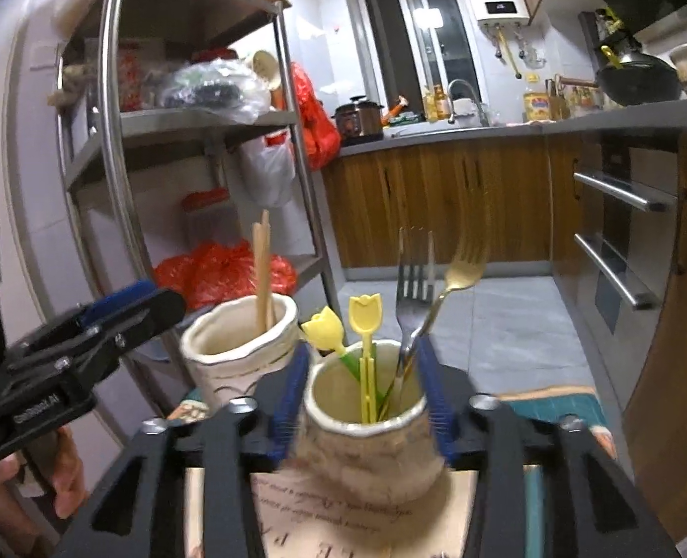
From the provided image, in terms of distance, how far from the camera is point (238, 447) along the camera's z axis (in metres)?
0.067

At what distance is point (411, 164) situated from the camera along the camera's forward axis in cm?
142.2

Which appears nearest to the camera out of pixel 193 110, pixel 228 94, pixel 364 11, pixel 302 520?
pixel 302 520

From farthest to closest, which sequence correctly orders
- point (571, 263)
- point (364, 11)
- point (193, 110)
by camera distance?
point (364, 11) > point (571, 263) > point (193, 110)

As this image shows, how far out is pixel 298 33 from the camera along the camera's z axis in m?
1.371

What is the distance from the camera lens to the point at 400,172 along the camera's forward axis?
4.793 feet

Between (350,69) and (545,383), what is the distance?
6.636ft

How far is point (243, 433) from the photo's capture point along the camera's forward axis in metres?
0.075

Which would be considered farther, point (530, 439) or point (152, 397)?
point (152, 397)

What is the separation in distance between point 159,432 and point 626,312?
2.785 ft

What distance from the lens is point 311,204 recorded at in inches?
33.77

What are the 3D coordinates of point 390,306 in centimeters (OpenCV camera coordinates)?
(22.9, 13.7, 148.4)

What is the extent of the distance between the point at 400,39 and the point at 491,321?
1963 millimetres

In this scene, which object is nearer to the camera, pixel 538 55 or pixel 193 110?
pixel 193 110

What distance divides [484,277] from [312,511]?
5.101 feet

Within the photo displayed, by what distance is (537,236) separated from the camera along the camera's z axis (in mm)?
1305

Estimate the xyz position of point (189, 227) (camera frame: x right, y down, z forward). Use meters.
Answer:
(-0.452, -0.147, 0.805)

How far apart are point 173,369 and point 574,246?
4.254 ft

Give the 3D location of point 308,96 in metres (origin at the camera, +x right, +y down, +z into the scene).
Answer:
(-0.177, -0.857, 1.255)

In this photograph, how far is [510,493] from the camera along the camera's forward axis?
45 mm

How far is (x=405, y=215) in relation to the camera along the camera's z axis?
1.551m

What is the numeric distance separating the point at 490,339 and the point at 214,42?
58.52 inches
